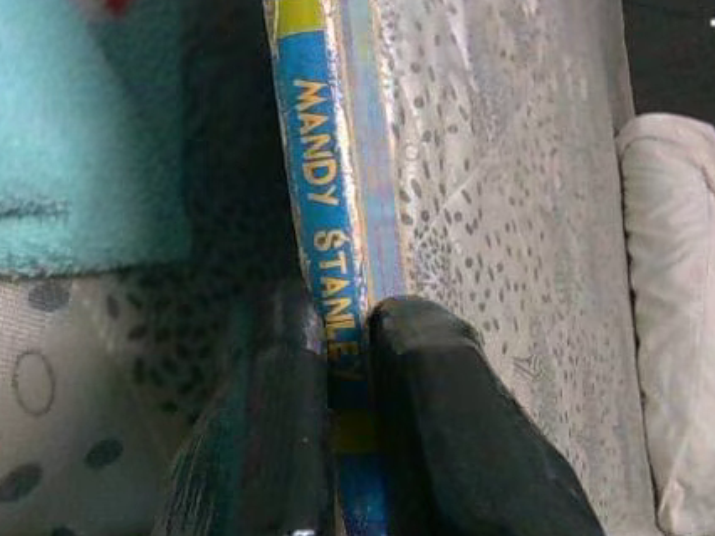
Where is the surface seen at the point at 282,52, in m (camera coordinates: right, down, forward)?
(-0.010, -0.028, 0.089)

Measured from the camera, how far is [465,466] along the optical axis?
63mm

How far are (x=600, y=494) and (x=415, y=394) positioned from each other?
0.64m

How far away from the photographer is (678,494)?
92.2cm

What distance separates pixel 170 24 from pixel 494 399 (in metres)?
0.11

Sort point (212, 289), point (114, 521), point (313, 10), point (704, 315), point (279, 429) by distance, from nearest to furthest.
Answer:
point (279, 429)
point (313, 10)
point (114, 521)
point (212, 289)
point (704, 315)

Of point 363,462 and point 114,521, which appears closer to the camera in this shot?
point 363,462

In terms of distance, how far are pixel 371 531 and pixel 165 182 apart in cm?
8.2

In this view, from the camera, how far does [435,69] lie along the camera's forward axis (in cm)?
33.4

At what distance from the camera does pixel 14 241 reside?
10.1 centimetres

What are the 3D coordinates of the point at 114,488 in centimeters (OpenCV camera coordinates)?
(-4.7, 4.2, 12.6)

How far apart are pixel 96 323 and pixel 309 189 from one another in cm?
5.8

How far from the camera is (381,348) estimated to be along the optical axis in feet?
0.27

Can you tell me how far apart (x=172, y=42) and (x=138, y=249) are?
4.7 cm

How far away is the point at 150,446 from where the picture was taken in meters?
0.14

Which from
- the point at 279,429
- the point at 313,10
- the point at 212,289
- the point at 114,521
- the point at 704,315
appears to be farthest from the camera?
the point at 704,315

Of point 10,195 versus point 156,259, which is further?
point 156,259

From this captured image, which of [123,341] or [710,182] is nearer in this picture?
[123,341]

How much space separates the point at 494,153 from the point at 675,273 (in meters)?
0.65

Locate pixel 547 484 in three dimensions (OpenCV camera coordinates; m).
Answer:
(0.017, 0.020, 0.064)

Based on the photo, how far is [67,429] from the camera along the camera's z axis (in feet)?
0.38

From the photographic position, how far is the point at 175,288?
143 millimetres

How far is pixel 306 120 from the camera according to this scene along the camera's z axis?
3.53 inches
